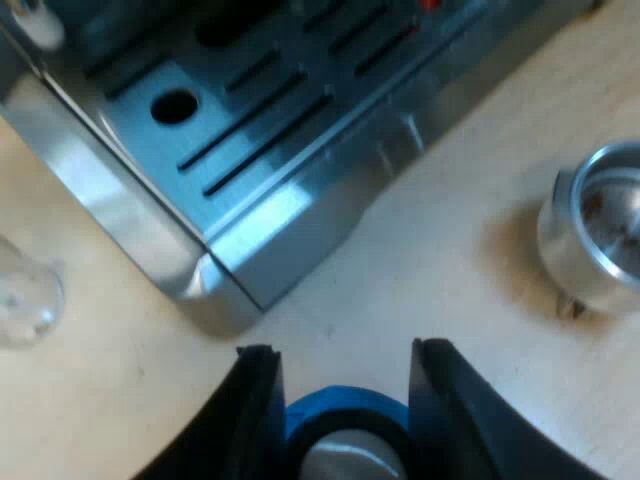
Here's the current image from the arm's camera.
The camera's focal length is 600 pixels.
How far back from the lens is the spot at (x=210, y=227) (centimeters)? 22.3 cm
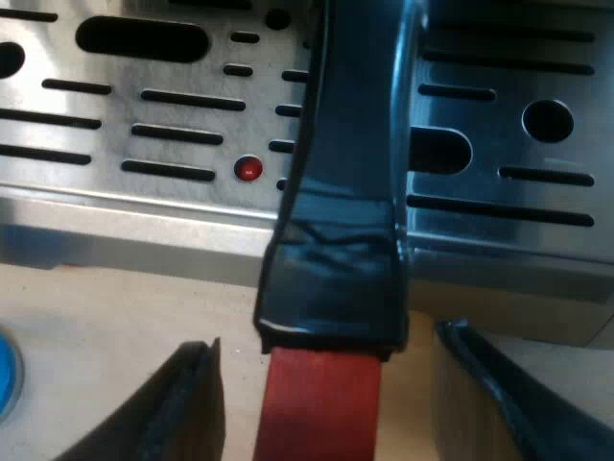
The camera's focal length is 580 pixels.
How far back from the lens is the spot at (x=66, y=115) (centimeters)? 23.6 cm
